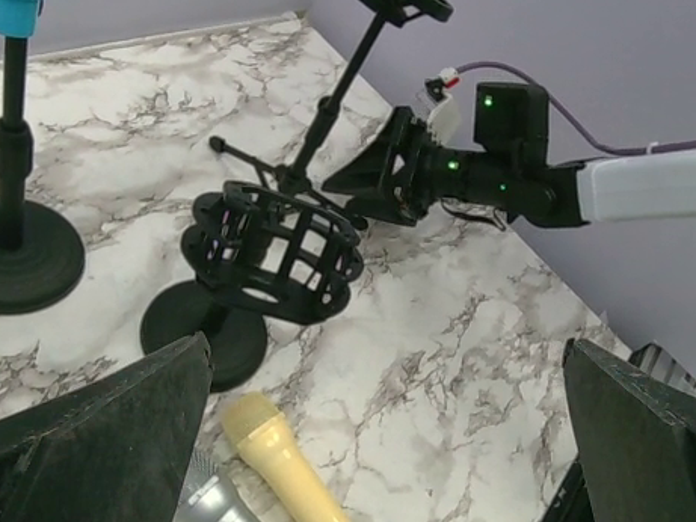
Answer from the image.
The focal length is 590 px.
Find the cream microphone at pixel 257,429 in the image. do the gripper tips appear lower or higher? higher
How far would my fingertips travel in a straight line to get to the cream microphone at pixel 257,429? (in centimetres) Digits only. 34.5
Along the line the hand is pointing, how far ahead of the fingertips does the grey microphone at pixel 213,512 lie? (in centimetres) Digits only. 5.9
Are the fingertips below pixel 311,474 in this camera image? no
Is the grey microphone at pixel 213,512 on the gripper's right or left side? left
